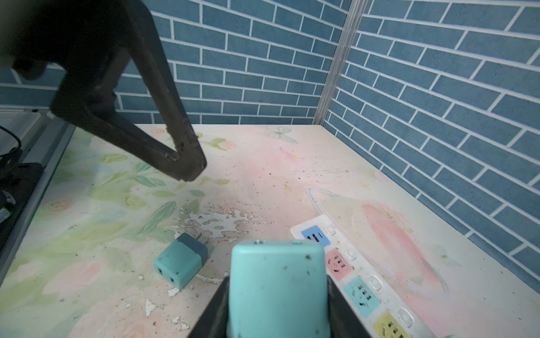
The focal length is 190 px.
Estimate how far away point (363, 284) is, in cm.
25.1
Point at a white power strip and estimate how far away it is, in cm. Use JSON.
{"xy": [370, 311], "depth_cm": 22.5}
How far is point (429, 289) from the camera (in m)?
0.31
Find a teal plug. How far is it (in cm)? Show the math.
Location: (180, 261)
Endpoints: (167, 247), (196, 272)
Apparent size = sqrt((196 - 167)^2 + (272 - 247)^2) = 38 px
Physical size: about 4.5 cm
Depth = focal length * physical size / apparent size = 190 * 4.5 / 38 = 22.5 cm
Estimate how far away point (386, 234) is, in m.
0.38
